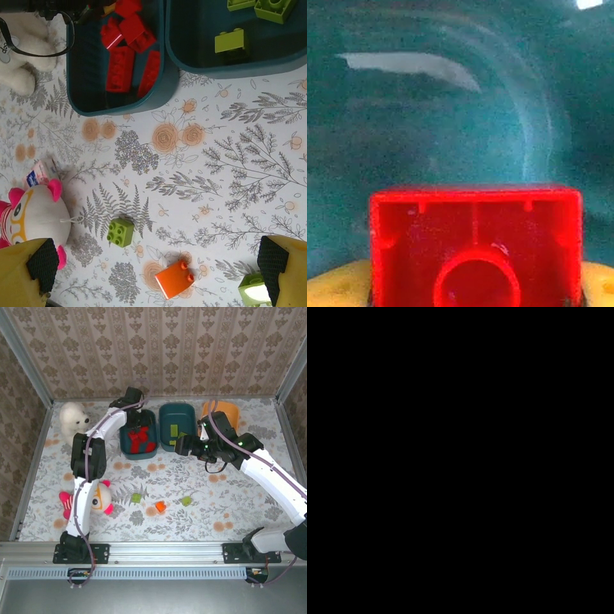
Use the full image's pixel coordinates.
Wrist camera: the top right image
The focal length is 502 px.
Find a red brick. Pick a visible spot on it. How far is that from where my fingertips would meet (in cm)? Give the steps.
Where the fingertips would meet: at (476, 288), depth: about 9.4 cm
Red brick: at (475, 245), depth: about 7.1 cm
Forward = object depth - fingertip depth = 7.1 - 9.4 = -2.3 cm
Right of the fingertips: about -0.1 cm
Down from the fingertips: about -1.4 cm
Distance = sqrt(forward^2 + right^2 + down^2) = sqrt((-2.3)^2 + (-0.1)^2 + (-1.4)^2) = 2.7 cm
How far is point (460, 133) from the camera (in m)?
0.128
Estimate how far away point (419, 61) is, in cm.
12.4
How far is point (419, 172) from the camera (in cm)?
12.6
